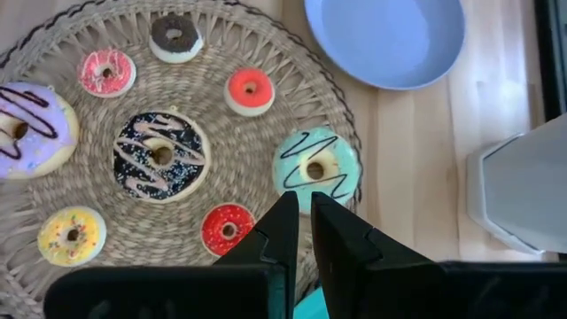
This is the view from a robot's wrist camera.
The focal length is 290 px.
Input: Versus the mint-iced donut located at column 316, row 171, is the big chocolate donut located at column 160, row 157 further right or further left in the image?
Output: left
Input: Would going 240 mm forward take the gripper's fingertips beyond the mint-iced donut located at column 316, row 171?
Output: yes
